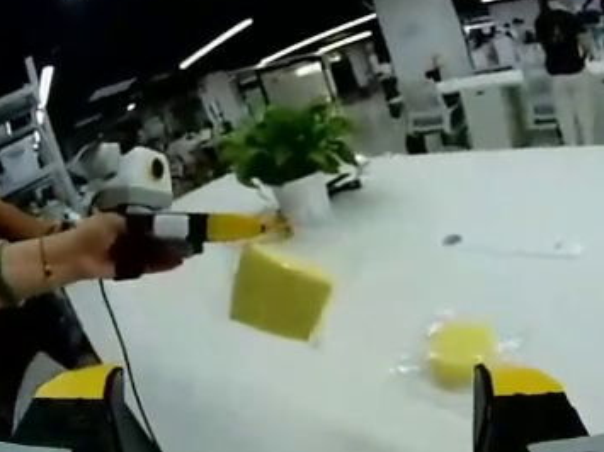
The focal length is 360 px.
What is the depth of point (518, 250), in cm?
53.6
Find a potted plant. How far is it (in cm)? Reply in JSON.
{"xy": [291, 146], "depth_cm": 90.4}
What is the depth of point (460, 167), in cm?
101.2
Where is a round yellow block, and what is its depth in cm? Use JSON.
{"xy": [458, 345], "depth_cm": 36.2}
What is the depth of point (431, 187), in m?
0.942
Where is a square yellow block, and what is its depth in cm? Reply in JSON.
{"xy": [281, 294], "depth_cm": 31.6}
